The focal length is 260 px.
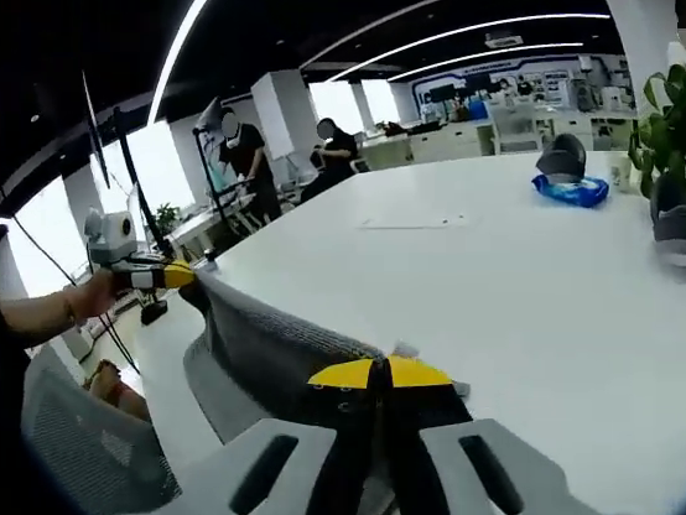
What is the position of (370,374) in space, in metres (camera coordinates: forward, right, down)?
(0.095, 0.010, 0.046)

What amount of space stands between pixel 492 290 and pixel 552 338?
10.4cm

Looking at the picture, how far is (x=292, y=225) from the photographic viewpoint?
2.671ft

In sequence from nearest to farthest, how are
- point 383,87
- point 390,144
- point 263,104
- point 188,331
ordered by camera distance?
point 188,331 < point 390,144 < point 263,104 < point 383,87

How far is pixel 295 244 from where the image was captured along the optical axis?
0.649 meters

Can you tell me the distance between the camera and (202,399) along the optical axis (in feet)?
0.864

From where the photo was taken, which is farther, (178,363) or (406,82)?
(406,82)

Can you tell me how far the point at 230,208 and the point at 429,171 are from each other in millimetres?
1871

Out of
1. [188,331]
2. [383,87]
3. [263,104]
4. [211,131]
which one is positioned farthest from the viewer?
[383,87]

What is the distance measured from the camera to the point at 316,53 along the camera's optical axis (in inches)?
141.40

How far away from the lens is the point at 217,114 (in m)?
1.554

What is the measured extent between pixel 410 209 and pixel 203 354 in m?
0.517

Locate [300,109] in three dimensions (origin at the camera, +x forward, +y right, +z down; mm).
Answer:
(4110, -828, -2615)

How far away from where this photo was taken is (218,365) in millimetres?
305

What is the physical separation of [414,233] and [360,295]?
18.4 cm

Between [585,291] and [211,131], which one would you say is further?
[211,131]

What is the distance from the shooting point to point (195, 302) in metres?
0.322

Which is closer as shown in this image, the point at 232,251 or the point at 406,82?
the point at 232,251

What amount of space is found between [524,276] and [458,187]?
422 millimetres

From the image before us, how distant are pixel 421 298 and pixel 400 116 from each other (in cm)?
650.8

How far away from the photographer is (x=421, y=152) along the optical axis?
2.604 m

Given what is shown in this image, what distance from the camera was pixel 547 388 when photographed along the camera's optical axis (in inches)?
5.63

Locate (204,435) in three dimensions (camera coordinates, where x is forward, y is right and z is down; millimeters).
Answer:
(215, -163, 202)
